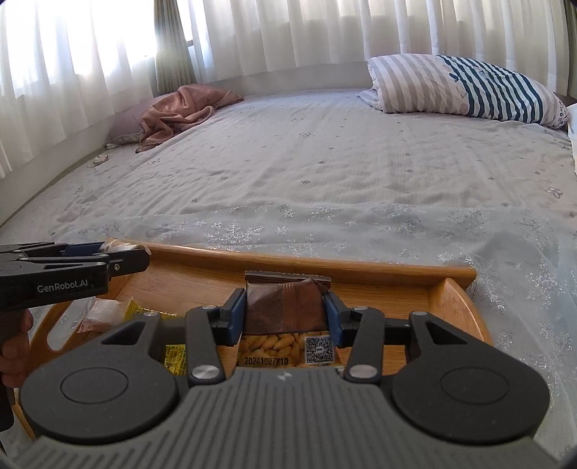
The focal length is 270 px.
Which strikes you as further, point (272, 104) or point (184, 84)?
point (184, 84)

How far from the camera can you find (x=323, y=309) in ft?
0.421

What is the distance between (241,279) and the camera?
241 millimetres

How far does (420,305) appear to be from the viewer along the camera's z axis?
0.628 ft

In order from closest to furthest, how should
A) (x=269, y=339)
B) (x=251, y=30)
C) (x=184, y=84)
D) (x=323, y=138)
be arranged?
(x=269, y=339) < (x=323, y=138) < (x=251, y=30) < (x=184, y=84)

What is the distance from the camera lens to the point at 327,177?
1.339 ft

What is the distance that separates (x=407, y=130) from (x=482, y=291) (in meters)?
0.530

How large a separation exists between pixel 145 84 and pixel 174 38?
0.317 m

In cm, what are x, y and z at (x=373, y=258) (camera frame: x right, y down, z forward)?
(8.0, 2.2, 24.6)

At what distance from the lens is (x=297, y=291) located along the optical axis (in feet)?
0.449

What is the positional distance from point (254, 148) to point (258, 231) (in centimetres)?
33.3

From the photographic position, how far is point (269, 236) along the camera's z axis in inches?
11.61

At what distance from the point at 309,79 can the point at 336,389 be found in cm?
146.3

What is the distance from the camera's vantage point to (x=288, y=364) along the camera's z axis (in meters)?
0.108

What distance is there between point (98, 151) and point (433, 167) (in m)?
1.286

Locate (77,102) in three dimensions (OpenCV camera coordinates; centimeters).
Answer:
(-88.2, -54.5, 76.7)

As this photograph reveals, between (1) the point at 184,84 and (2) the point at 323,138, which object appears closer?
(2) the point at 323,138

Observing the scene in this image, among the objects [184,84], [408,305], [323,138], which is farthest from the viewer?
[184,84]

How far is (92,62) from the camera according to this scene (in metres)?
0.767

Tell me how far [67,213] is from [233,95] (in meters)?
1.095

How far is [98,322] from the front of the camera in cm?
19.0

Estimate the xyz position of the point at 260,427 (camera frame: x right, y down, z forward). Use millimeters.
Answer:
(-5, 36, 41)

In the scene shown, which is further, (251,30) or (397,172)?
(251,30)
